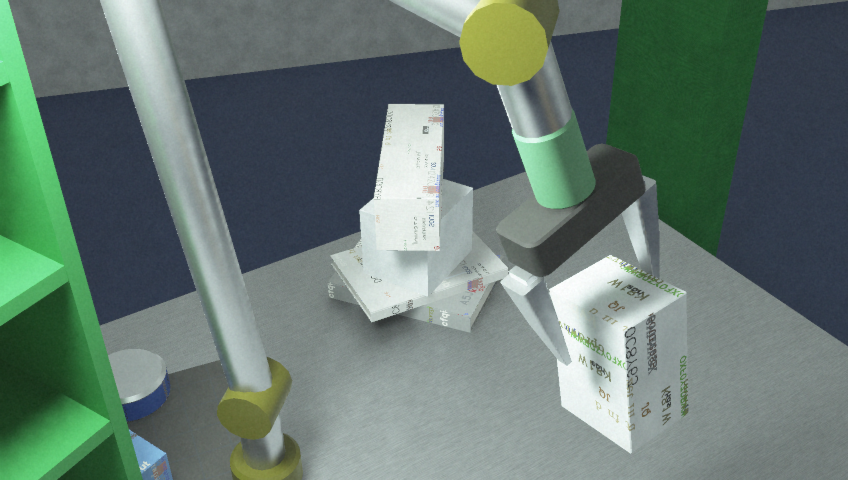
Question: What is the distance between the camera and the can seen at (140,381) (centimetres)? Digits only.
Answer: 100.8

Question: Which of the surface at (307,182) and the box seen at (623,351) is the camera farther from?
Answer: surface at (307,182)

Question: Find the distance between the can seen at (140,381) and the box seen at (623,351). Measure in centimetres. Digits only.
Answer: 55.1

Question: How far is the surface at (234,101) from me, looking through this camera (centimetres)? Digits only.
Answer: 310.6

